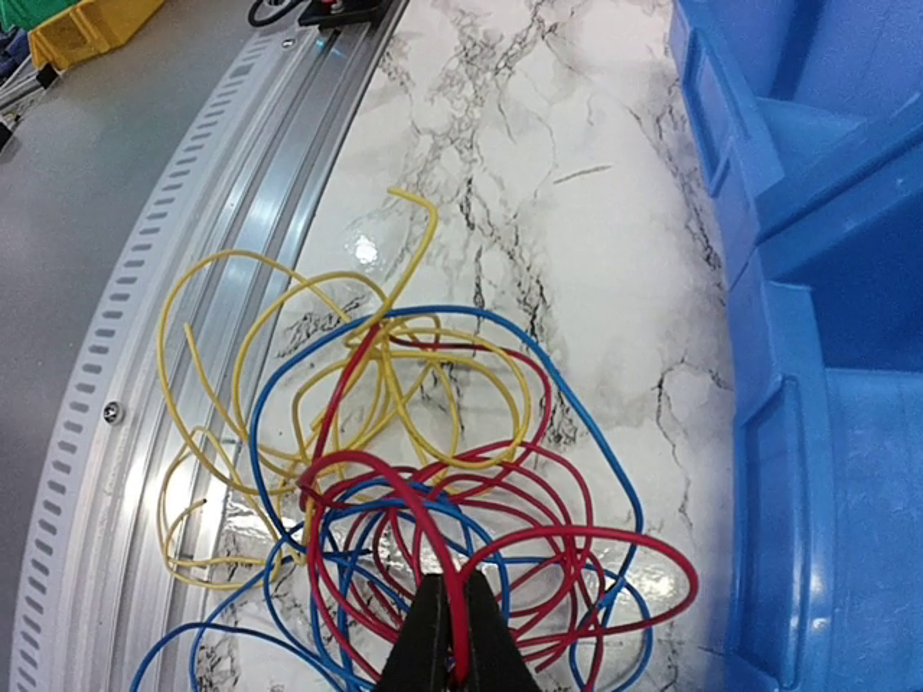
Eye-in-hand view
- Would the blue bin at pixel (822, 289) be right of centre in a horizontally flipped copy of this image?
= no
- If the gripper's lateral error is its position minus the metal rail at pixel (217, 216)'s, with rightward positive in the camera view, is that error positive or negative?
= positive
- If the camera rolled a full turn around its lens axis, which side of the image would the blue bin at pixel (822, 289) be on, left or right?
= right
